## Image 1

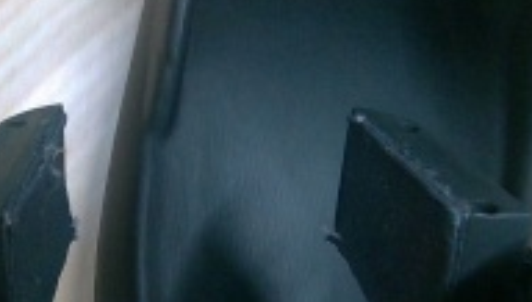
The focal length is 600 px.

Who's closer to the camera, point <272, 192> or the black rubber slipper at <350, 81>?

point <272, 192>

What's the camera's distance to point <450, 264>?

about 79 millimeters

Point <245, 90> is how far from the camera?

about 157 millimeters

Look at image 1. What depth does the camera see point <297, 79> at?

about 166 millimeters

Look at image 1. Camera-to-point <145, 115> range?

about 136 millimeters

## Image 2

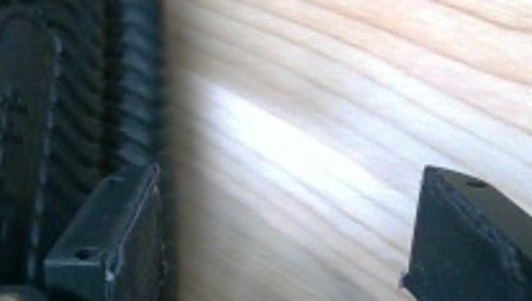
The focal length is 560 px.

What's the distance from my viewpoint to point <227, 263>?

about 135 millimeters

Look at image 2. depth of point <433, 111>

about 146 millimeters

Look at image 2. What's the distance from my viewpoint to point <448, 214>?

about 88 millimeters

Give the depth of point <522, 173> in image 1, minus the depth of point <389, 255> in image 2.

44 millimeters

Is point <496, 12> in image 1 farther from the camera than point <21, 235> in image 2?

yes

